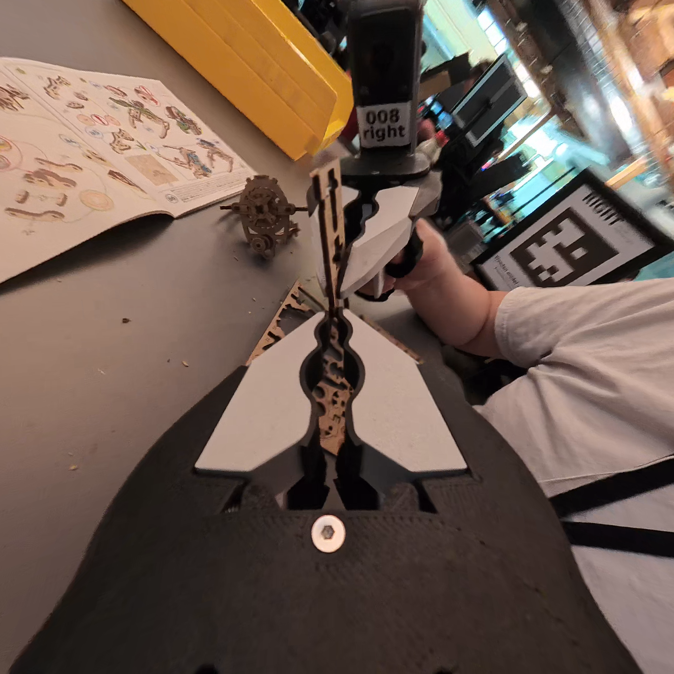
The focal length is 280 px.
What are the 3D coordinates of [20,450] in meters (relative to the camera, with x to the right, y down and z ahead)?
(-0.123, 0.044, 0.110)

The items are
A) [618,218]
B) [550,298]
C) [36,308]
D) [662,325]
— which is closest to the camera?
[36,308]

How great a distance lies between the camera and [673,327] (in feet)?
0.890

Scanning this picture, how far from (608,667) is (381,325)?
302mm

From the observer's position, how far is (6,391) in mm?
116

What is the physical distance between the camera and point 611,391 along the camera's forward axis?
0.260 meters

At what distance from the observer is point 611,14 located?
3712 millimetres

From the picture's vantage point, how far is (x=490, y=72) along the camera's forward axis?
1407mm

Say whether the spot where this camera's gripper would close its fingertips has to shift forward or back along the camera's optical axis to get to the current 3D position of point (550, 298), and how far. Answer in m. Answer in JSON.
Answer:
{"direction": "forward", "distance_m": 0.217}

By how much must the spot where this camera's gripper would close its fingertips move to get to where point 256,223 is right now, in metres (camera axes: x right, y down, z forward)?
(-0.069, -0.084, 0.091)

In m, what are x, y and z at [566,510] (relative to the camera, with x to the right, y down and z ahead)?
(0.192, 0.145, 0.237)

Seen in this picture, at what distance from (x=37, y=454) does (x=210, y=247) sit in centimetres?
16.6

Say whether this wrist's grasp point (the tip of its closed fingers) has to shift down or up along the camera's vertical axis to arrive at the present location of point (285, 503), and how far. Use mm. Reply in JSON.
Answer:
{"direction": "down", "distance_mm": 103}

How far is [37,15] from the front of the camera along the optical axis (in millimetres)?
236

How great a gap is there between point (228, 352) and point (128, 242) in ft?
0.314

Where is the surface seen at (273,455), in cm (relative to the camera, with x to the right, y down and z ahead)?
(-1.5, 2.8, 6.7)

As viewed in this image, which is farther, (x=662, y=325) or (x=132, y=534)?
(x=662, y=325)

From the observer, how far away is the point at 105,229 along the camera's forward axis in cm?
16.3

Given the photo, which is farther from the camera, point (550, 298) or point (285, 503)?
point (550, 298)

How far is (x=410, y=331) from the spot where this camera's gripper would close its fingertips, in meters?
0.243

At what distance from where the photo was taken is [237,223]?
0.870 feet

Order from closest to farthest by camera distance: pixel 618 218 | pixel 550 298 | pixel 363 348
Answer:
pixel 363 348, pixel 550 298, pixel 618 218

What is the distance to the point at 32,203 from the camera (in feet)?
0.482

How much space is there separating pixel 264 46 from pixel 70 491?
0.463m

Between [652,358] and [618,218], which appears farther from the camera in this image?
[618,218]

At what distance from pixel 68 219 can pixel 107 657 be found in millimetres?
195
